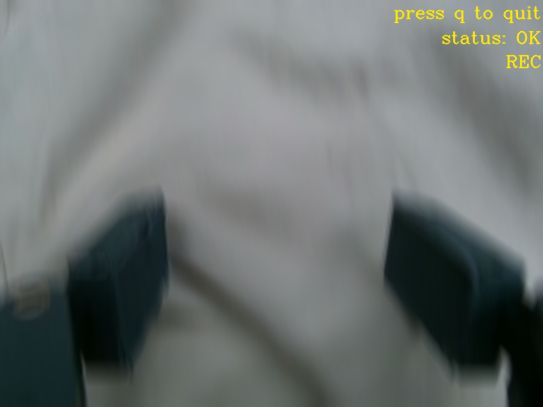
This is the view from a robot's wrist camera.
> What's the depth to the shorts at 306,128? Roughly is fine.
12 cm
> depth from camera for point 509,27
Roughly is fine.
17 cm
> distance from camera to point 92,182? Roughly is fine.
10 cm
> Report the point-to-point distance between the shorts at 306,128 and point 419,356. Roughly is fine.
7 cm
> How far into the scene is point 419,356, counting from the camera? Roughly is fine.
9 cm
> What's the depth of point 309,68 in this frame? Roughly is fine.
14 cm
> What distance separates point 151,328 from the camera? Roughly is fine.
9 cm
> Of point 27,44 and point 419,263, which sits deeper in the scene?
point 27,44
